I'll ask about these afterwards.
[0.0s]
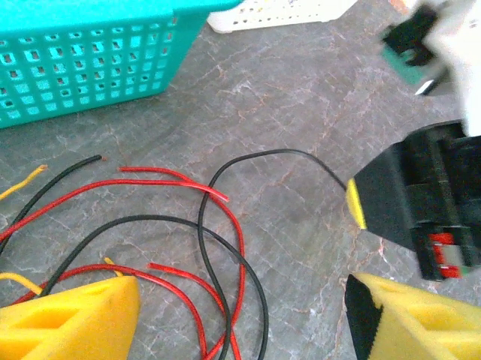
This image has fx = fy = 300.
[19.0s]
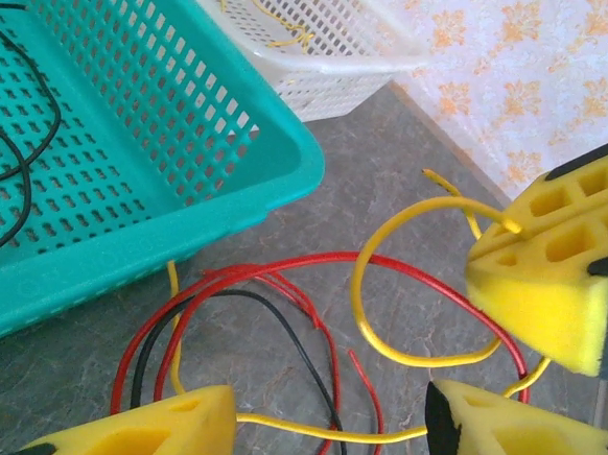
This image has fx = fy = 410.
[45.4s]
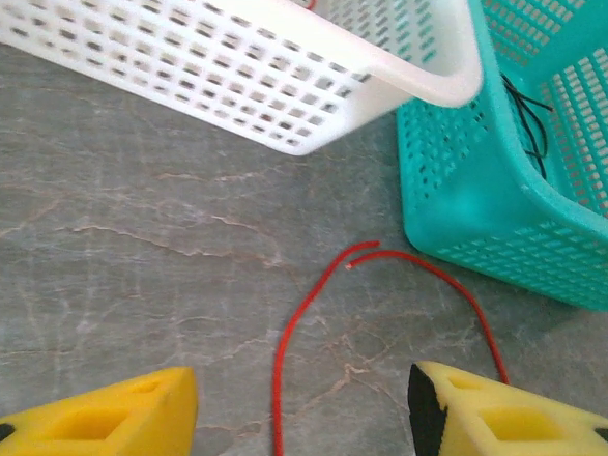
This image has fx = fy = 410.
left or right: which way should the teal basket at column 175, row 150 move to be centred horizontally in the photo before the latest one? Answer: Right.
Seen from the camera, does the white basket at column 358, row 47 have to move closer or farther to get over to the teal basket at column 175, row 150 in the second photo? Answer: Closer.
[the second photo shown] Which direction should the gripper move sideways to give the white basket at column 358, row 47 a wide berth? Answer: Left.
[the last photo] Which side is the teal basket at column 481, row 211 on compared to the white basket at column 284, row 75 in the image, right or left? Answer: Right.
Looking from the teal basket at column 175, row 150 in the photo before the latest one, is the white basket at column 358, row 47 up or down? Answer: Up.
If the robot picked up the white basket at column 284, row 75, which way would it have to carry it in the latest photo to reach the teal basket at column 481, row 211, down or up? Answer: Down.
